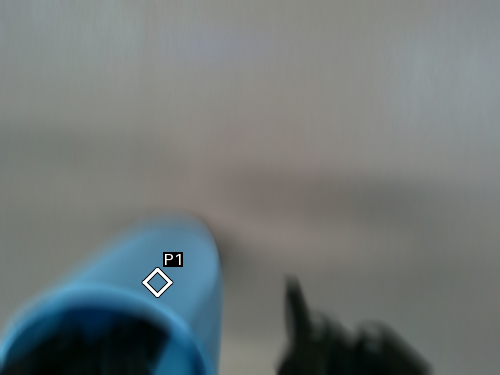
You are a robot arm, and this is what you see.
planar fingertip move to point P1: Left: 2 cm, up: 3 cm.
